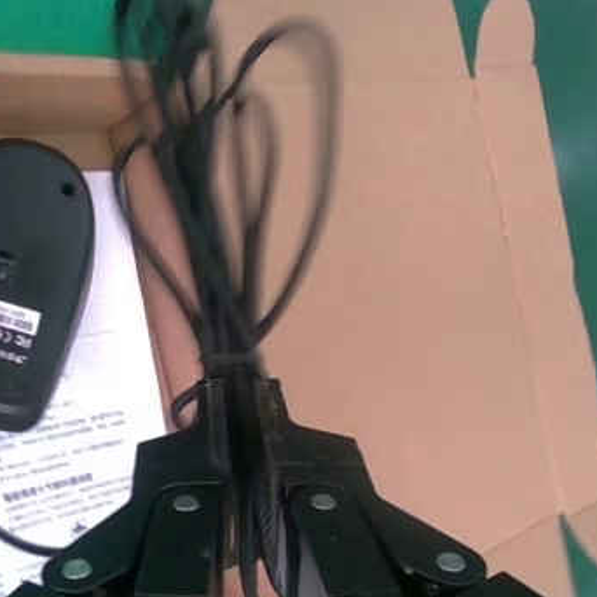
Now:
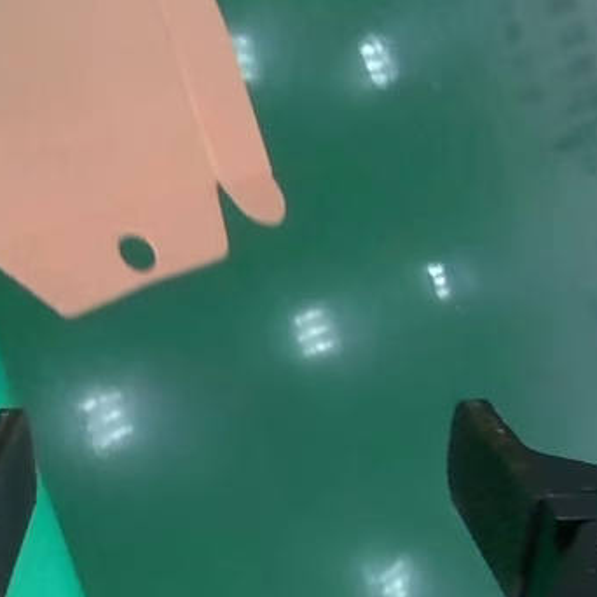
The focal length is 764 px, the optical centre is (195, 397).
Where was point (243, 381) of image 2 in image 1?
out of view
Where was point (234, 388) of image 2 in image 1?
out of view
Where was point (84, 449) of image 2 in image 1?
out of view
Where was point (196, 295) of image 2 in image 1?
out of view
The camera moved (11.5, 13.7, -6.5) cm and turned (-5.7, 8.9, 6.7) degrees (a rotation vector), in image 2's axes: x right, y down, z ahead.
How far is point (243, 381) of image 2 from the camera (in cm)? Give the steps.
In image 1: out of view, so can't triangulate
Depth by eye ~ 58.8 cm
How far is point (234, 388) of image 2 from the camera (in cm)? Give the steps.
In image 1: out of view, so can't triangulate
Depth by eye ~ 58.0 cm
